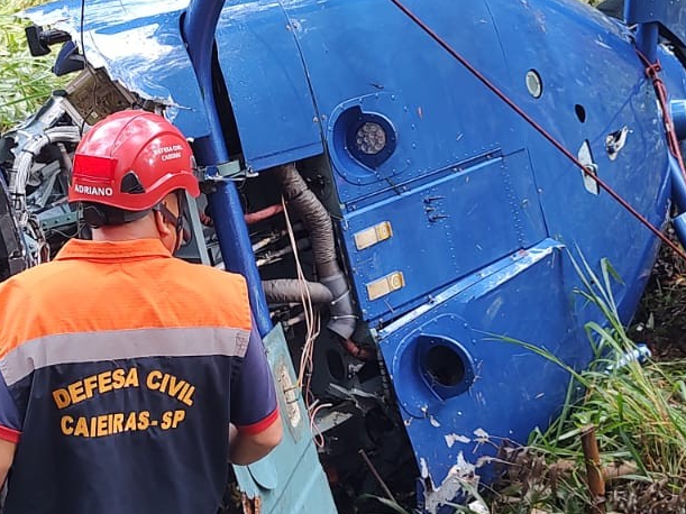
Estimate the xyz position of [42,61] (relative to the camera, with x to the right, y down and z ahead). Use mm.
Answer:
(-1487, -967, 5339)

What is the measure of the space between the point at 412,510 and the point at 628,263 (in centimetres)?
130

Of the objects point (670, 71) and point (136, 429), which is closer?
point (136, 429)

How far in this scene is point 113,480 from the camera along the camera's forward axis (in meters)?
2.06

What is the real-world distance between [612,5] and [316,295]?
2334 mm

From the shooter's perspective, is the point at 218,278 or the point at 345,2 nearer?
the point at 218,278

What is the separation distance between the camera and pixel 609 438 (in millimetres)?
3657

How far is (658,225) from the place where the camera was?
428 centimetres

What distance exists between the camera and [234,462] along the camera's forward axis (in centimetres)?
235

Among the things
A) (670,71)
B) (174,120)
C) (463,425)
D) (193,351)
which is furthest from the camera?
(670,71)

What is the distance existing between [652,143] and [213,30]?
1.96 m

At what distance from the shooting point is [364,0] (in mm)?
3461

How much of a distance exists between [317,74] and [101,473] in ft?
5.17

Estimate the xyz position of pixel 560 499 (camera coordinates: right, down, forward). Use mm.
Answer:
(671, 750, 3528)

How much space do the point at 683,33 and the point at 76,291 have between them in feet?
10.9

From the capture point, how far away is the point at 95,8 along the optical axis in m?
3.25

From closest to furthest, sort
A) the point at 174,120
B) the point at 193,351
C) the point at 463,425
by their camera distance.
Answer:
1. the point at 193,351
2. the point at 174,120
3. the point at 463,425

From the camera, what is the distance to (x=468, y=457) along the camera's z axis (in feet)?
11.3

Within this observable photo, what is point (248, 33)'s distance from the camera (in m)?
3.21

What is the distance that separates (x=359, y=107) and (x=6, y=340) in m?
1.63

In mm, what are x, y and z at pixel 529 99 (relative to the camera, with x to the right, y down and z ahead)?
(620, -530, 3724)

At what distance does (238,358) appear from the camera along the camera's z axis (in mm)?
2115

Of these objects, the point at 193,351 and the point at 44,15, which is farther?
the point at 44,15
